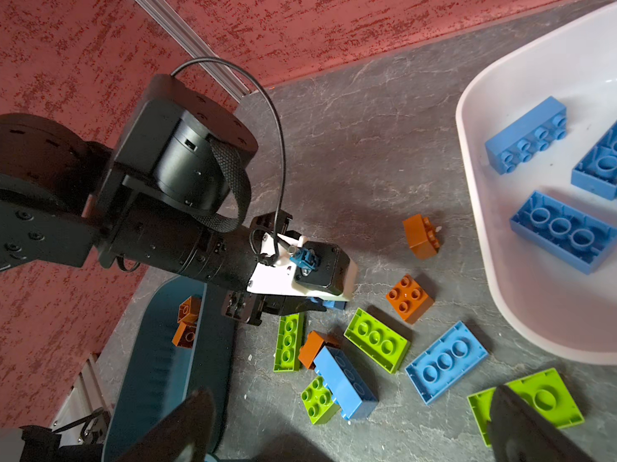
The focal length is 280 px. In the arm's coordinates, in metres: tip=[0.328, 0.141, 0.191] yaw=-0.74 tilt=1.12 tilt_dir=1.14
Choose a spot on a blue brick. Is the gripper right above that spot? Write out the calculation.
Blue brick: at (453, 354)
Where the gripper would land: (465, 420)
Gap right in the picture ≈ 0.003 m
Gap up in the picture ≈ 0.044 m
Picture right, in the arm's axes = (cos(yaw), sin(yaw)) = (cos(-0.74), sin(-0.74)) = (0.738, -0.674)
Picture up, in the arm's axes = (-sin(yaw), cos(yaw)) = (0.674, 0.738)
Move = gap right × picture right + gap up × picture up = 0.003 × (0.738, -0.674) + 0.044 × (0.674, 0.738) = (0.032, 0.030) m
Target = tip + move = (0.328, 0.141) + (0.032, 0.030) = (0.360, 0.171) m
Distance to move = √(0.032² + 0.030²) = 0.044 m
Lined up (within 0.02 m)? 0.044 ≥ 0.02, so no
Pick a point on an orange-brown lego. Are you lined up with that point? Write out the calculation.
Orange-brown lego: at (408, 299)
Where the gripper would land: (465, 420)
Gap right in the picture ≈ -0.025 m
Gap up in the picture ≈ 0.093 m
Picture right, in the arm's axes = (cos(yaw), sin(yaw)) = (cos(-0.74), sin(-0.74)) = (0.738, -0.674)
Picture up, in the arm's axes = (-sin(yaw), cos(yaw)) = (0.674, 0.738)
Move = gap right × picture right + gap up × picture up = -0.025 × (0.738, -0.674) + 0.093 × (0.674, 0.738) = (0.044, 0.085) m
Target = tip + move = (0.328, 0.141) + (0.044, 0.085) = (0.372, 0.226) m
Distance to move = √(0.044² + 0.085²) = 0.096 m
Lined up (within 0.02 m)? 0.096 ≥ 0.02, so no
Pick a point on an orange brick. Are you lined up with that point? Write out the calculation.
Orange brick: at (316, 339)
Where the gripper would land: (465, 420)
Gap right in the picture ≈ -0.126 m
Gap up in the picture ≈ 0.071 m
Picture right, in the arm's axes = (cos(yaw), sin(yaw)) = (cos(-0.74), sin(-0.74)) = (0.738, -0.674)
Picture up, in the arm's axes = (-sin(yaw), cos(yaw)) = (0.674, 0.738)
Move = gap right × picture right + gap up × picture up = -0.126 × (0.738, -0.674) + 0.071 × (0.674, 0.738) = (-0.045, 0.137) m
Target = tip + move = (0.328, 0.141) + (-0.045, 0.137) = (0.283, 0.278) m
Distance to move = √((-0.045)² + 0.137²) = 0.144 m
Lined up (within 0.02 m)? 0.144 ≥ 0.02, so no
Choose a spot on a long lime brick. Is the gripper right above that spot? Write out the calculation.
Long lime brick: at (378, 341)
Where the gripper would land: (465, 420)
Gap right in the picture ≈ -0.065 m
Gap up in the picture ≈ 0.064 m
Picture right, in the arm's axes = (cos(yaw), sin(yaw)) = (cos(-0.74), sin(-0.74)) = (0.738, -0.674)
Picture up, in the arm's axes = (-sin(yaw), cos(yaw)) = (0.674, 0.738)
Move = gap right × picture right + gap up × picture up = -0.065 × (0.738, -0.674) + 0.064 × (0.674, 0.738) = (-0.005, 0.091) m
Target = tip + move = (0.328, 0.141) + (-0.005, 0.091) = (0.323, 0.232) m
Distance to move = √((-0.005)² + 0.091²) = 0.091 m
Lined up (within 0.02 m)? 0.091 ≥ 0.02, so no
